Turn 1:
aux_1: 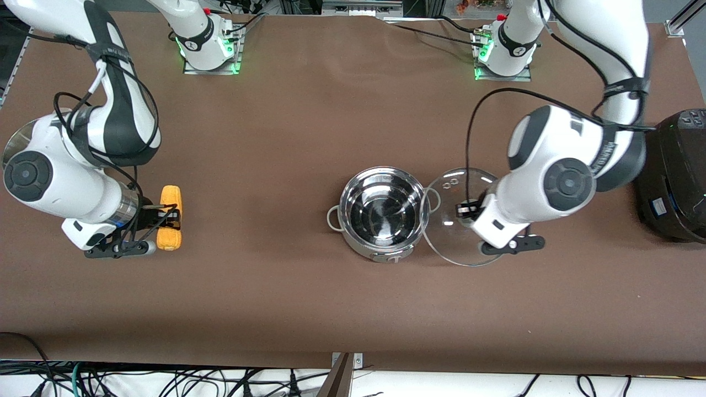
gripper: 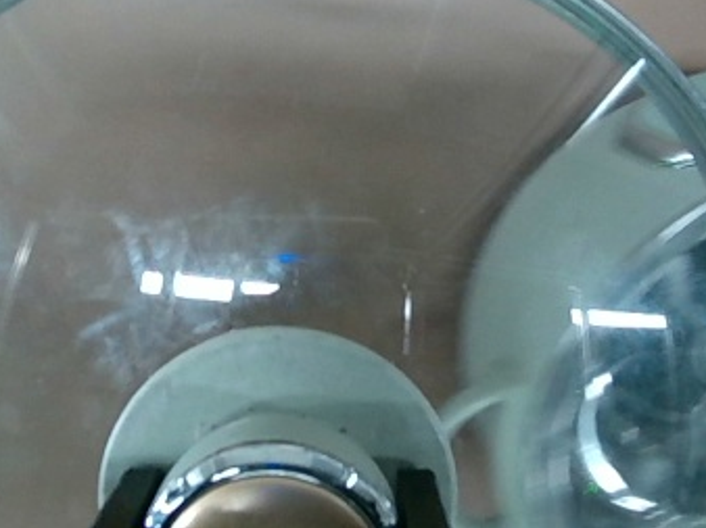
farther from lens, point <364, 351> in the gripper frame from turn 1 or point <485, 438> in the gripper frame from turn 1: point <485, 438> in the gripper frame from turn 1
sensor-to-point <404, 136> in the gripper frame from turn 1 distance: 33.9 centimeters
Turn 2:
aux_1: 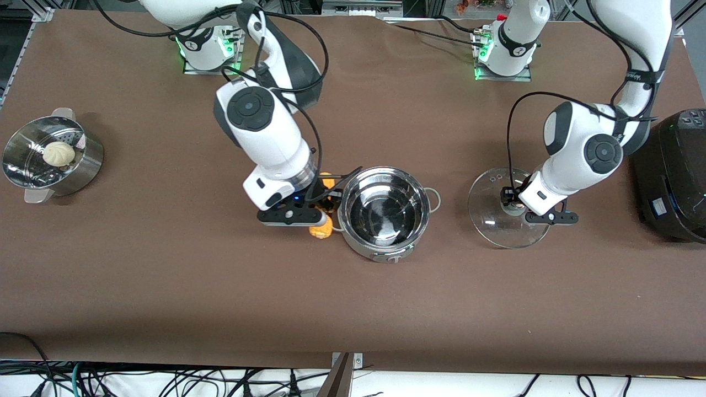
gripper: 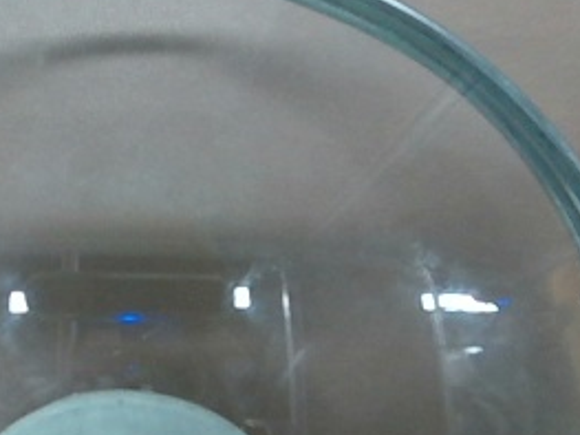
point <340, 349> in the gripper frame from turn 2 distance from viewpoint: 24.9 centimeters
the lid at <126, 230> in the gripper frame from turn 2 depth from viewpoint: 23.6 centimeters
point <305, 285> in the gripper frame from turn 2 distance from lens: 24.7 centimeters
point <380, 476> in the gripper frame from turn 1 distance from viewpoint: 14.3 centimeters
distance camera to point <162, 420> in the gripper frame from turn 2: 15.9 centimeters
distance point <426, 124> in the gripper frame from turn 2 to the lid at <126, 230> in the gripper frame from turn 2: 8.7 centimeters
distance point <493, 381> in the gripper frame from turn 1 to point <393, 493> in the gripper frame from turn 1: 16.1 centimeters
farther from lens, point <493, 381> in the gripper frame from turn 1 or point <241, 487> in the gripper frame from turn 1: point <493, 381> in the gripper frame from turn 1
